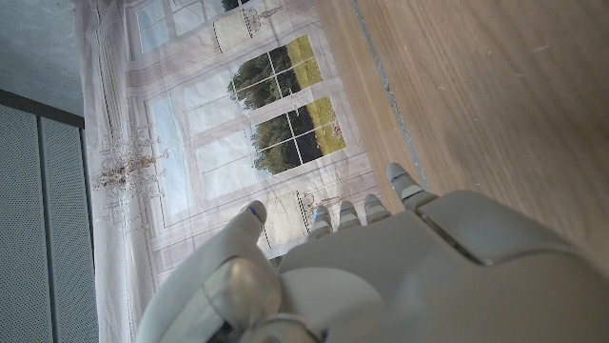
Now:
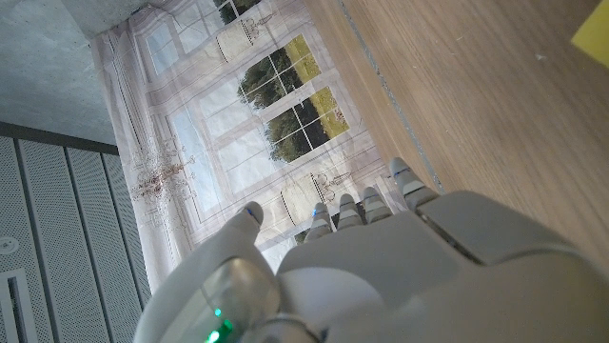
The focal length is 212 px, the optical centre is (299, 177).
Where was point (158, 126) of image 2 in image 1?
[134, 110]
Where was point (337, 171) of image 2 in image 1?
[326, 193]
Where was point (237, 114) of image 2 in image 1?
[223, 111]
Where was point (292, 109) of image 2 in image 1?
[286, 115]
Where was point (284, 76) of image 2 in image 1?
[281, 77]
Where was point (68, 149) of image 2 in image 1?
[43, 119]
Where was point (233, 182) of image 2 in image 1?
[208, 187]
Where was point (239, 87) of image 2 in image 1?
[230, 81]
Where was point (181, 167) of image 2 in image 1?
[152, 160]
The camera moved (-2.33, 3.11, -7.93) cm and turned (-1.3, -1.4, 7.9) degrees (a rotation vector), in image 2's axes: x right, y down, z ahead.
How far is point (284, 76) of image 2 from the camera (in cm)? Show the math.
Match in image 1: (281, 77)
Lens distortion: small, but non-square pixels can throw off triangulation
Depth by eye ≈ 69.2 cm
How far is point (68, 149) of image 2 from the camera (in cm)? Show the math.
Match in image 1: (43, 119)
Lens distortion: small
With the camera's turn undone = (43, 119) rotated by (1.3, 1.4, -7.9) degrees = (49, 150)
Parallax in x = 49 − 68 = -19 px
Pixels from centre = 49 − 299 = -250 px
Depth = (focal length × move right − pixels from centre × move ahead) / parallax = (212 × (-2.33) − (-250) × (-7.93)) / (-19) = (-493.96 − 1982.5) / (-19) = -2476.46 / (-19) = 130.3 cm
